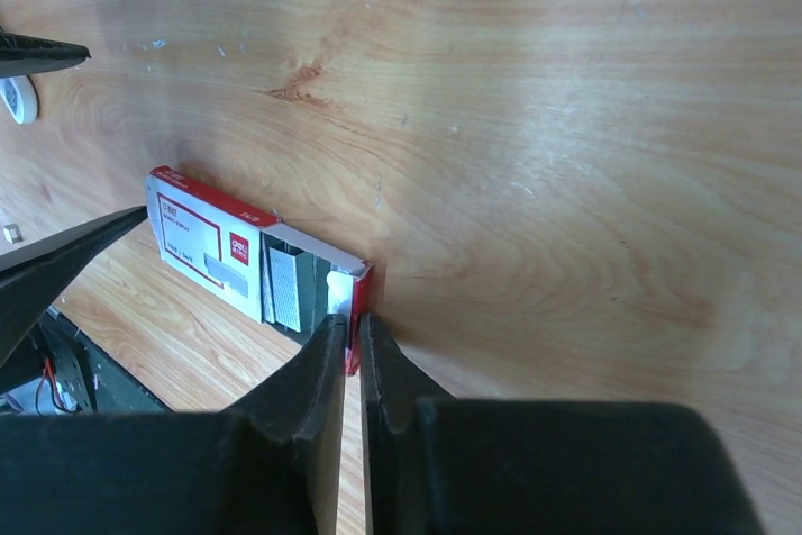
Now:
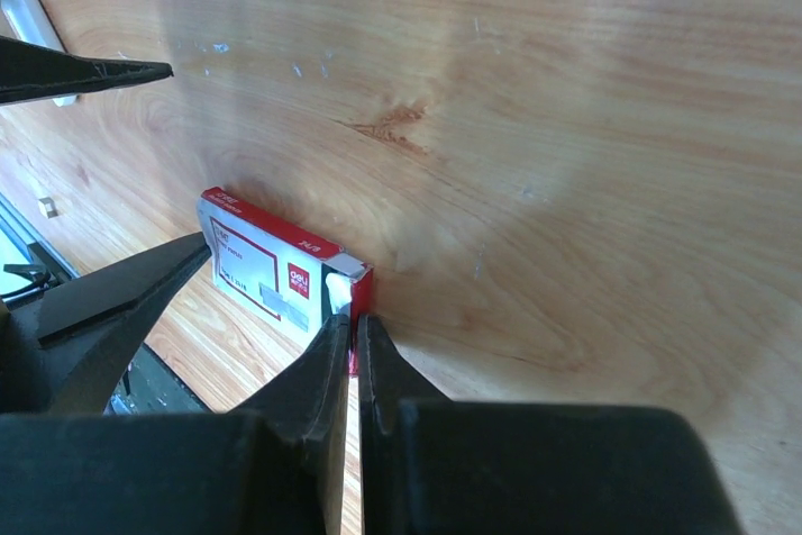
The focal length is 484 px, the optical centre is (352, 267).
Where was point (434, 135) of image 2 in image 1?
[330, 87]
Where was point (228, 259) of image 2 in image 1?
[175, 232]
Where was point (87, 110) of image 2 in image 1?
[46, 126]
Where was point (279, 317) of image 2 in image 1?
[222, 286]
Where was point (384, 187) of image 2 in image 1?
[298, 142]
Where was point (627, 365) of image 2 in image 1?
[499, 259]
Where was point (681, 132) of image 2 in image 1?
[500, 45]
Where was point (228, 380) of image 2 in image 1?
[188, 374]
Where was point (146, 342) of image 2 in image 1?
[111, 355]
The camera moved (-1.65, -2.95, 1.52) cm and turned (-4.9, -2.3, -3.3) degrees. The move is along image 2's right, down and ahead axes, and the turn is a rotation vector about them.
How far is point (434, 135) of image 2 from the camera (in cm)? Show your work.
In image 1: (330, 87)
Lens distortion: small
Corrected for the turn = (330, 87) rotated by (4.9, 2.3, 3.3) degrees = (361, 38)
Disparity in y = 38 - 135 = -97 px
Pixels from centre = 38 - 267 = -229 px
Depth = (focal length * move down - pixels from centre * move ahead) / disparity = (484 * (-2.95) - (-229) * 1.52) / (-97) = (-1427.8 - (-348.08)) / (-97) = -1079.72 / (-97) = 11.1 cm
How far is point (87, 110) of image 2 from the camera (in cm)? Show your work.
In image 1: (46, 126)
Lens distortion: small
Corrected for the turn = (46, 126) rotated by (4.9, 2.3, 3.3) degrees = (74, 67)
Disparity in y = 67 - 110 = -43 px
Pixels from centre = 67 - 267 = -200 px
Depth = (focal length * move down - pixels from centre * move ahead) / disparity = (484 * (-2.95) - (-200) * 1.52) / (-43) = (-1427.8 - (-304)) / (-43) = -1123.8 / (-43) = 26.1 cm
